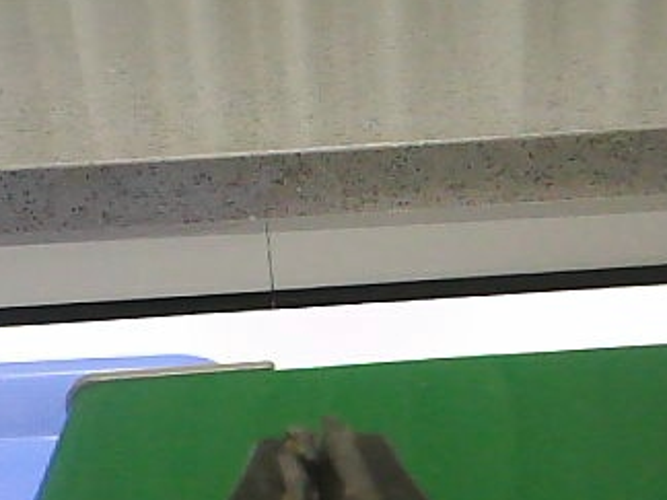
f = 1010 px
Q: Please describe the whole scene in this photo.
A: A flat green surface fills the lower part of the view, with a light blue plastic-looking item at its left and dark gripper jaws at the bottom. Behind it are a bright white strip, pale panels and a speckled beige countertop.
Q: From where the camera stands, is pixel 153,284 or the point at 519,482 closer?
A: the point at 519,482
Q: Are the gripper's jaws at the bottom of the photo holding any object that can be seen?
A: No, the jaws don't appear to be holding anything.
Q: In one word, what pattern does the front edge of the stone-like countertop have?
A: Speckled
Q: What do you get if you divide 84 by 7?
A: It's 12.
